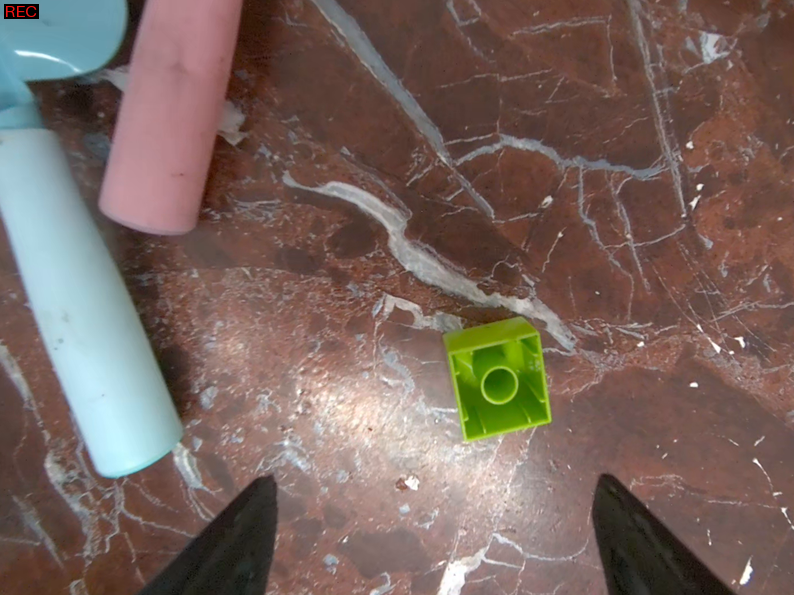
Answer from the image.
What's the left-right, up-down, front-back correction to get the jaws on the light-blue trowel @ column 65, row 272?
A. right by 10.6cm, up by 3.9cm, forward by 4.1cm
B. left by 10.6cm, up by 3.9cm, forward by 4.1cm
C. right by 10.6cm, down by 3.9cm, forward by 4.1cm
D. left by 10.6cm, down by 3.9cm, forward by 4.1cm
B.
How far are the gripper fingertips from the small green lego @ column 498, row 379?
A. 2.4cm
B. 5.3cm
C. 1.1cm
B.
